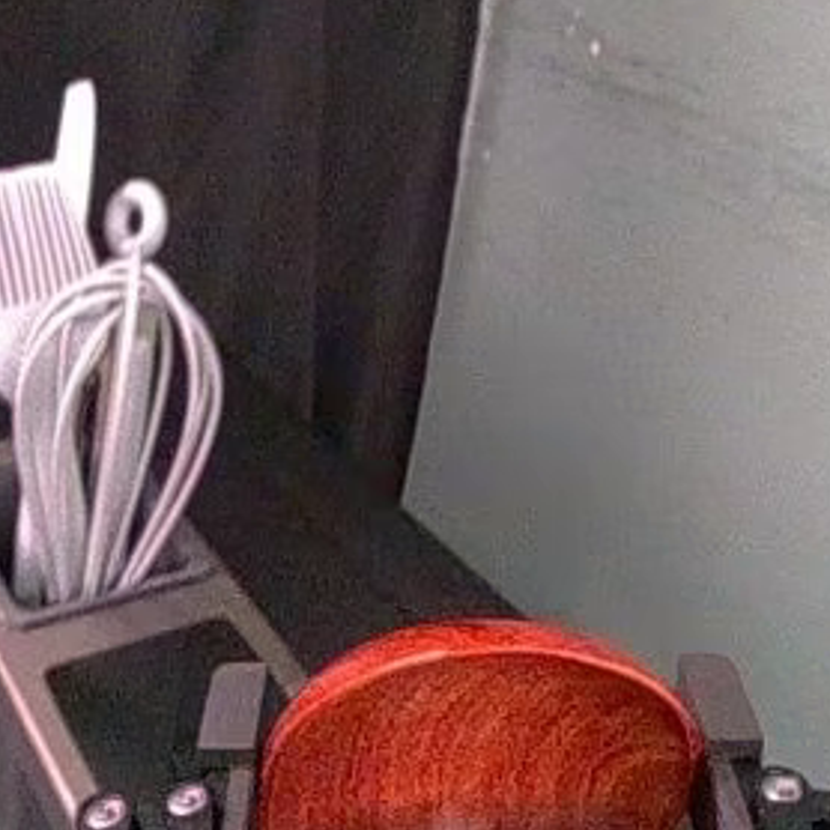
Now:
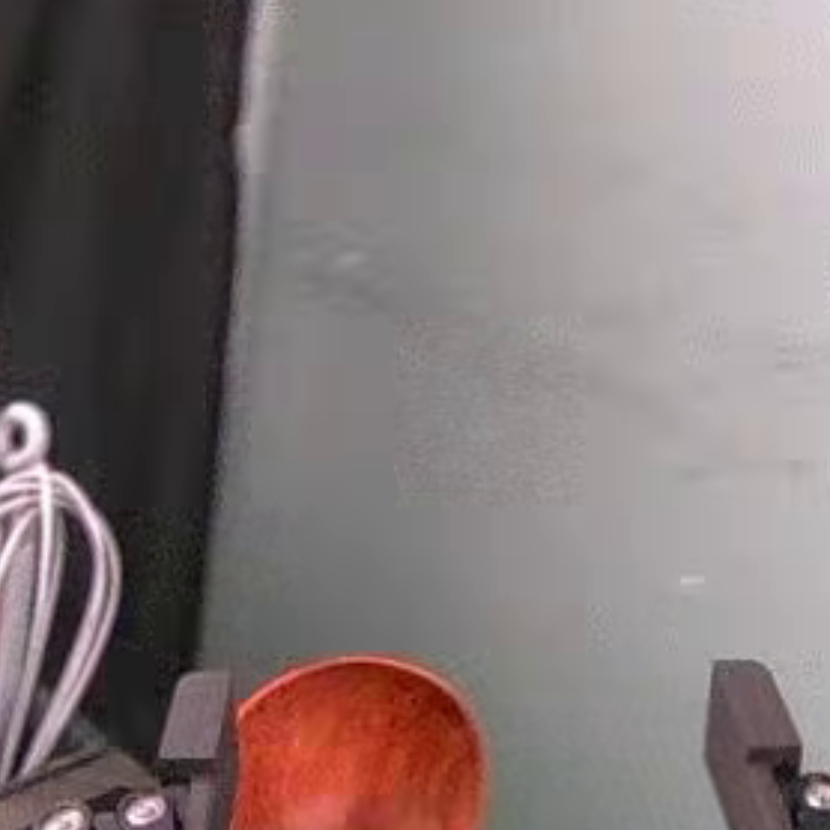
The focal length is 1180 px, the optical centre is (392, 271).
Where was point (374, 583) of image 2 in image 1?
[592, 392]
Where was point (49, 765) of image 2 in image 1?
[145, 583]
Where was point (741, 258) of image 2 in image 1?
out of view
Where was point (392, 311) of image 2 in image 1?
[634, 106]
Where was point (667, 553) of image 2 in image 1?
out of view
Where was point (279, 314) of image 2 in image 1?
[513, 103]
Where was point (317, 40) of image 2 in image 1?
out of view
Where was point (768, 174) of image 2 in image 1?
out of view
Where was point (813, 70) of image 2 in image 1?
out of view
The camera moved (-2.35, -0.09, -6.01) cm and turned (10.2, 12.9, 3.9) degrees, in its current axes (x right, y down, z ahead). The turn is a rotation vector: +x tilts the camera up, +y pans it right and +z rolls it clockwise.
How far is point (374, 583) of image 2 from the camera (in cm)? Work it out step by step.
In image 1: (592, 392)
Lens distortion: small
Corrected for the turn = (592, 392) rotated by (-10.2, -12.9, -3.9) degrees = (341, 603)
Parallax in x = 341 − 374 = -33 px
Pixels from centre = 341 − 392 = -51 px
Depth = (focal length × move right − pixels from centre × move ahead) ÷ parallax = (1180 × (-2.35) − (-51) × (-6.01)) ÷ (-33) = (-2773 − 306.51) ÷ (-33) = -3079.51 ÷ (-33) = 93.3 cm
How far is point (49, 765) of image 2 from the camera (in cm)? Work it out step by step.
In image 1: (145, 583)
Lens distortion: small
Corrected for the turn = (145, 583) rotated by (-10.2, -12.9, -3.9) degrees = (-148, 887)
Parallax in x = -148 − 49 = -197 px
Pixels from centre = -148 − 392 = -540 px
Depth = (focal length × move right − pixels from centre × move ahead) ÷ parallax = (1180 × (-2.35) − (-540) × (-6.01)) ÷ (-197) = (-2773 − 3245.4) ÷ (-197) = -6018.4 ÷ (-197) = 30.6 cm
